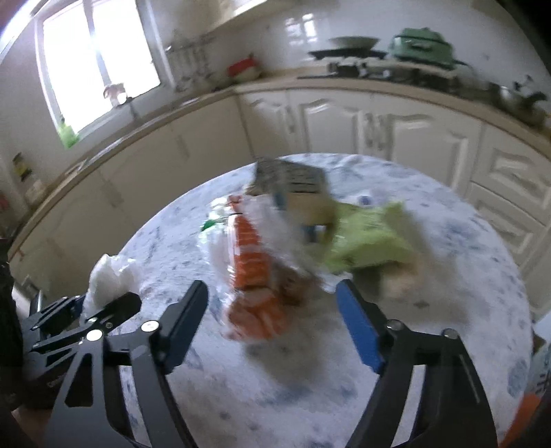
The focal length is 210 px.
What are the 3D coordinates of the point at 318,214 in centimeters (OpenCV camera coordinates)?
(4.4, -1.0, 19.2)

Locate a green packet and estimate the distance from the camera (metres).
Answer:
(364, 241), 0.147 metres

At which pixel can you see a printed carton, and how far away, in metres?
[293,182], 0.187 metres

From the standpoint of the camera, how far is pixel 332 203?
206 mm

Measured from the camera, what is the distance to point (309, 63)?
3.590 ft

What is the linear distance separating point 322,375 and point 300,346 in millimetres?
30

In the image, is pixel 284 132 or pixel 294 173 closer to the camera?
pixel 294 173

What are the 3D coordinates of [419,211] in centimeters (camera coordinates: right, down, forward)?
(18.1, -1.8, 21.1)

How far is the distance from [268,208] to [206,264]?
0.344 feet

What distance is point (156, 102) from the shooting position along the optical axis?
117.7 centimetres

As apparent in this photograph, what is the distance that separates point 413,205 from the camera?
0.221m

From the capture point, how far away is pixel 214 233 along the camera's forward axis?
0.626 ft

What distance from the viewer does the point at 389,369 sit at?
4.7 centimetres

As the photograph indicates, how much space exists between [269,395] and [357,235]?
0.459 feet

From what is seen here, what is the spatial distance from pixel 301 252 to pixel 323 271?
23 mm

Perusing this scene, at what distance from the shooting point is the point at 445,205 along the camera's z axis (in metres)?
0.205

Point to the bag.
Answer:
[106,275]

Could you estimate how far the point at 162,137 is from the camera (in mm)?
855

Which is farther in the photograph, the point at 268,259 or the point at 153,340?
the point at 268,259

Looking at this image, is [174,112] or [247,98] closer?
[174,112]
